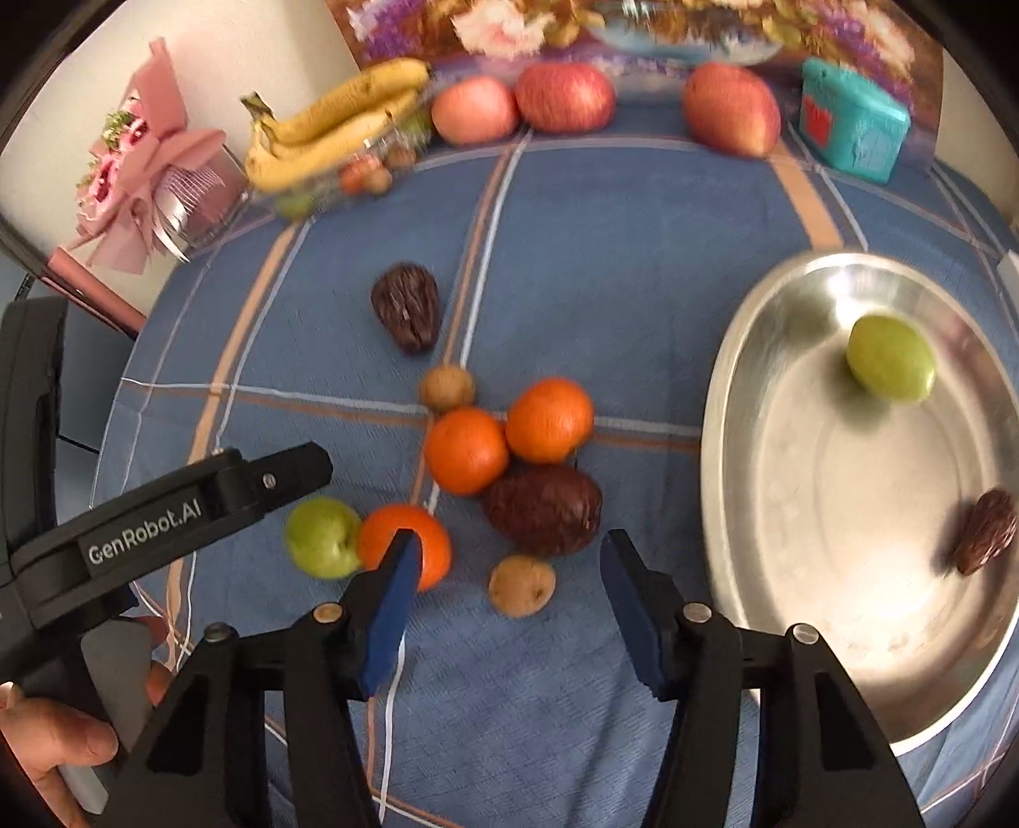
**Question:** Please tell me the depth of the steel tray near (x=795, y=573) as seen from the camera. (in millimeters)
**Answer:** 120

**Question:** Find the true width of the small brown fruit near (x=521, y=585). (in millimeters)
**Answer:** 25

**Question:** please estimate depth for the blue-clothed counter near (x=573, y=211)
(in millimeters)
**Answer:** 204

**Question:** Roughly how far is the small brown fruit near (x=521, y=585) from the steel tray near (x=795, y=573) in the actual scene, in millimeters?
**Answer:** 114

